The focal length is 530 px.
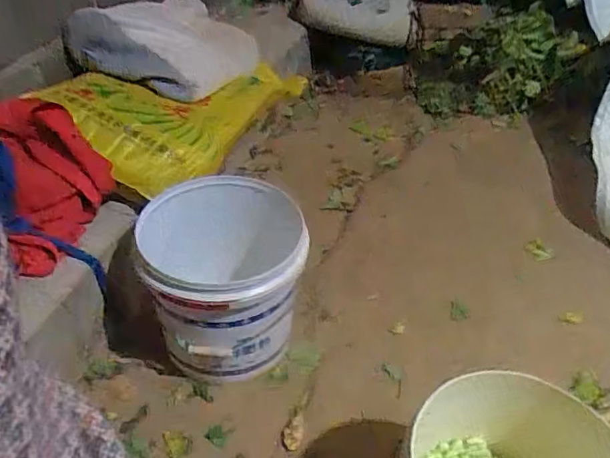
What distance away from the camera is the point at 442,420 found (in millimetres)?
690

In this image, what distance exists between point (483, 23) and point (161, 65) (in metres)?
1.204

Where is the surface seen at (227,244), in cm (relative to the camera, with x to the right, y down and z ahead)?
(-13.7, 2.7, 94.0)

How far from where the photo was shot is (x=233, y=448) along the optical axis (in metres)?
0.793

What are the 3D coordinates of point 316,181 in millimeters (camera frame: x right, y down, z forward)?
(31, -125, 1402)

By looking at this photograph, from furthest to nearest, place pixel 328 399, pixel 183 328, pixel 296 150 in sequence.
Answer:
pixel 296 150 → pixel 328 399 → pixel 183 328

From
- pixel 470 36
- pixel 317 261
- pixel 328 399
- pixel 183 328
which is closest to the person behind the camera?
pixel 183 328

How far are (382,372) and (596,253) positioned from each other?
22.75 inches

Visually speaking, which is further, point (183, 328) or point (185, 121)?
point (185, 121)

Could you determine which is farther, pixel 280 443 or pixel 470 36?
pixel 470 36

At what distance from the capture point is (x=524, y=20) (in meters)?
1.695

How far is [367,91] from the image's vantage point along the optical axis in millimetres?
1624

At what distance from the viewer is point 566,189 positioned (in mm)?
1368

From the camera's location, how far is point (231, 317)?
0.743 metres

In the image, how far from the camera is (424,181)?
1291 mm

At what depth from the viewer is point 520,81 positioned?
1.585 metres

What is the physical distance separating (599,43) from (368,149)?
0.798 metres

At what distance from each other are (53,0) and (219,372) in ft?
2.265

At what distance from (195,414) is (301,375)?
18.2cm

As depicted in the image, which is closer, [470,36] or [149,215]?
[149,215]

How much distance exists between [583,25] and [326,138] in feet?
2.987

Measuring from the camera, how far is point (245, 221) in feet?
3.023

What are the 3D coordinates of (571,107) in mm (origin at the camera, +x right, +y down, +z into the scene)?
(757, -344, 1503)
